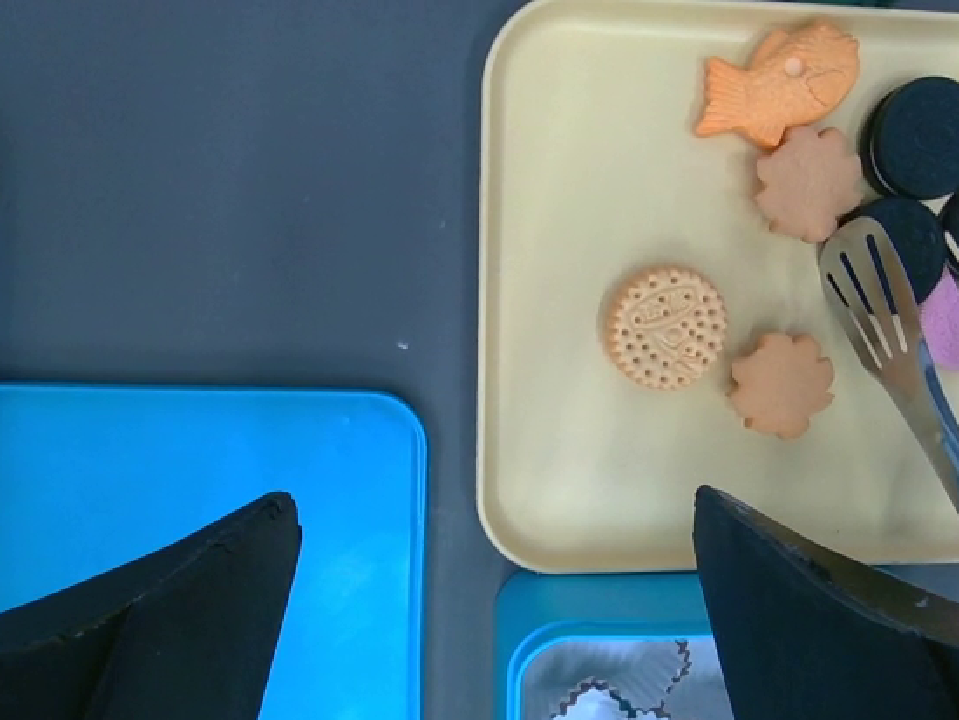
To keep a tool well away from the fish-shaped orange cookie at pixel (802, 70), on which side of the pink cookie at pixel (958, 340) should it wait, right or left in the image? -> right
Cropping away the half of the image with the flower-shaped orange cookie at pixel (811, 178), which half would be kept, right or left? -> left
In this photo, which edge of the pink cookie at pixel (958, 340) faces toward the round dotted orange cookie at pixel (666, 318): left or right? -> left
After a quarter turn clockwise of the image, which of the pink cookie at pixel (958, 340) or the fish-shaped orange cookie at pixel (802, 70) lies closer to the right edge? -> the fish-shaped orange cookie
If the round dotted orange cookie at pixel (666, 318) had been mistakenly moved to exactly where the flower-shaped orange cookie at pixel (811, 178) is, which way would it need to go back in the image, left or right? -> left
